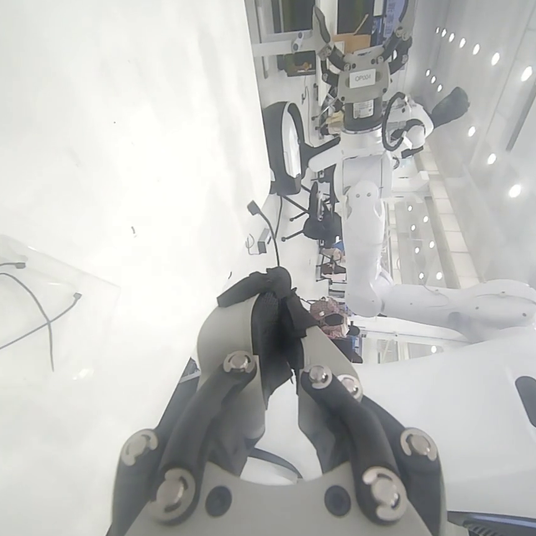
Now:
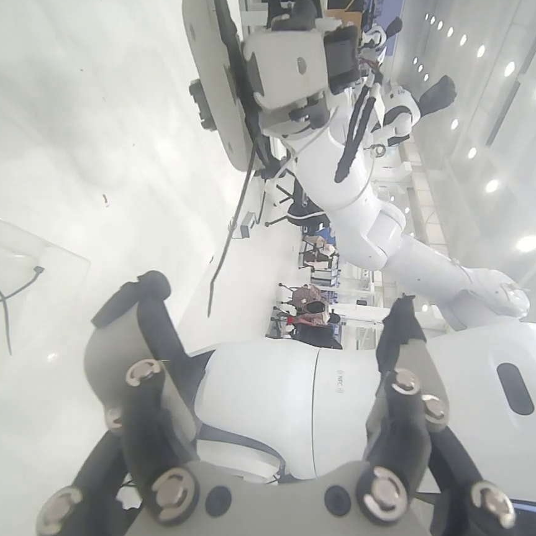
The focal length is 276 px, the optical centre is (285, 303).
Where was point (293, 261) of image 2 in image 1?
[310, 274]
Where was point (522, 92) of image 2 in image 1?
out of view
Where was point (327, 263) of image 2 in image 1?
[344, 275]
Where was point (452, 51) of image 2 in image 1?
[465, 61]
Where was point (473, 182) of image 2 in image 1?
[494, 188]
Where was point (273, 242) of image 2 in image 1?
[290, 256]
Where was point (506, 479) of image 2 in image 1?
[531, 498]
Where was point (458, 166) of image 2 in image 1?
[477, 173]
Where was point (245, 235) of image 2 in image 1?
[261, 250]
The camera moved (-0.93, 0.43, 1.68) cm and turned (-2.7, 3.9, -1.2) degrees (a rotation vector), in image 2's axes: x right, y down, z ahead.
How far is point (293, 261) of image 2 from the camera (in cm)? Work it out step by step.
Match in image 1: (310, 274)
Lens distortion: small
With the camera's turn undone = (310, 274) rotated by (2.7, -3.9, 1.2) degrees = (292, 261)
Disparity in x = 292 − 293 = -1 px, too small to triangulate
Estimated depth ≈ 490.2 cm
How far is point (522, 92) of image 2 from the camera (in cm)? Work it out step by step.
Match in image 1: out of view, so can't triangulate
Estimated depth ≈ 414.7 cm
